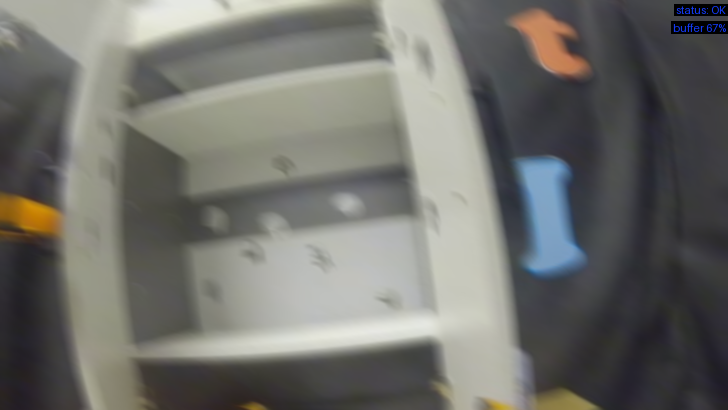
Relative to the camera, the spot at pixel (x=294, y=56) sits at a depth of 792 millimetres.
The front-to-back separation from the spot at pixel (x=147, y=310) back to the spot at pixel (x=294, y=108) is 150 millimetres.
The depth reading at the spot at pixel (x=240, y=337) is 648 millimetres.
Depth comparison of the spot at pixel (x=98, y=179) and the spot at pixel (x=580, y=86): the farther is the spot at pixel (x=580, y=86).
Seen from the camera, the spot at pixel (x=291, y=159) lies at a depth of 888 millimetres.
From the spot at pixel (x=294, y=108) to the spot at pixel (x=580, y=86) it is 773 millimetres.
